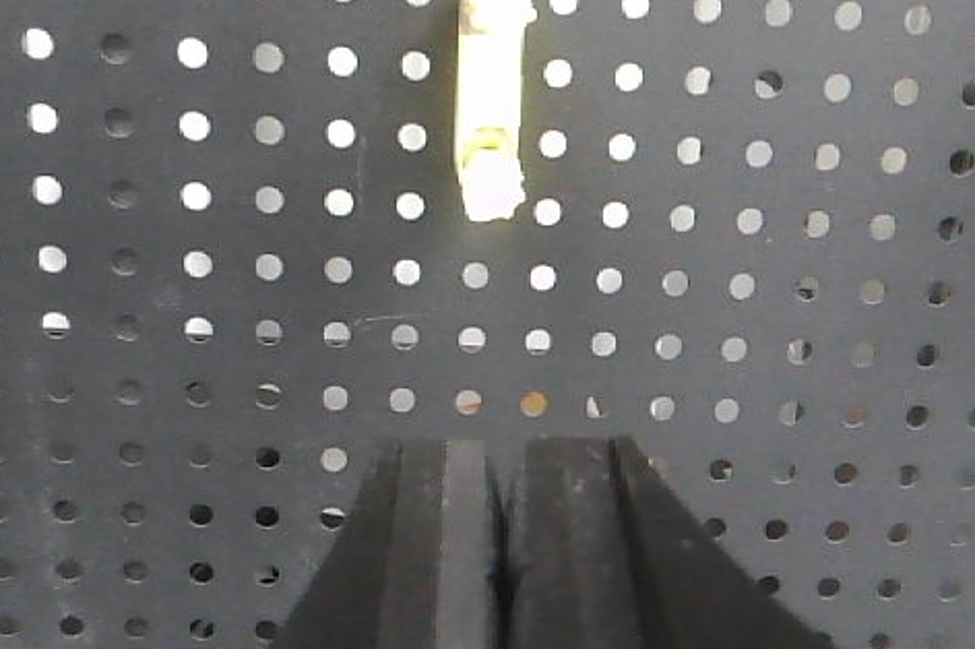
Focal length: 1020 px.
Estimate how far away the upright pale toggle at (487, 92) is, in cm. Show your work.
Physical span ≈ 1.4 cm
Edges: (457, 91), (521, 94)
Apparent span = √((521 - 457)² + (94 - 91)²) = 64 px
Distance from the camera = focal length · physical span / apparent span = 1020 · 1.4 / 64 = 22.3 cm
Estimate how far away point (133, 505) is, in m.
0.253
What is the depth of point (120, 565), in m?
0.256
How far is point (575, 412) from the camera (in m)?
0.251
